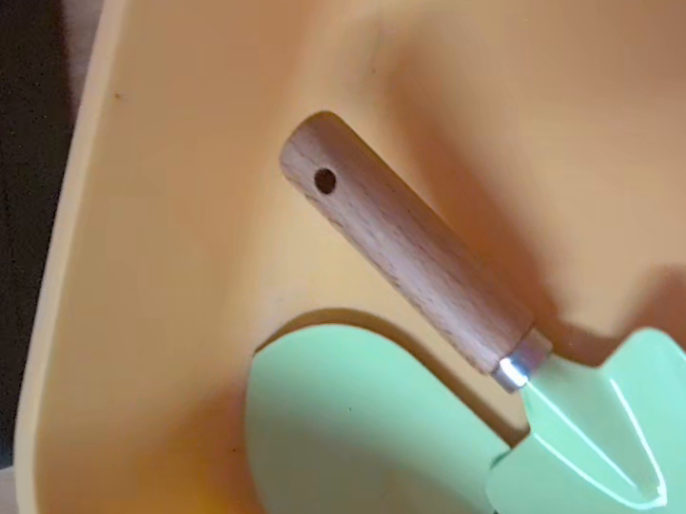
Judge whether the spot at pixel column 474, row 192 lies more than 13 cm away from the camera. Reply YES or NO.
YES
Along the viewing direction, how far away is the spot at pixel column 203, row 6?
About 18.2 cm from the camera.
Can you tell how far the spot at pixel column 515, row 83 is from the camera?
I'd estimate 18.1 cm.
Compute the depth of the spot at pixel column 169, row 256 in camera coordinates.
Looks like 19.9 cm.
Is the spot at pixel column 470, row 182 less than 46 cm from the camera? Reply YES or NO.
YES
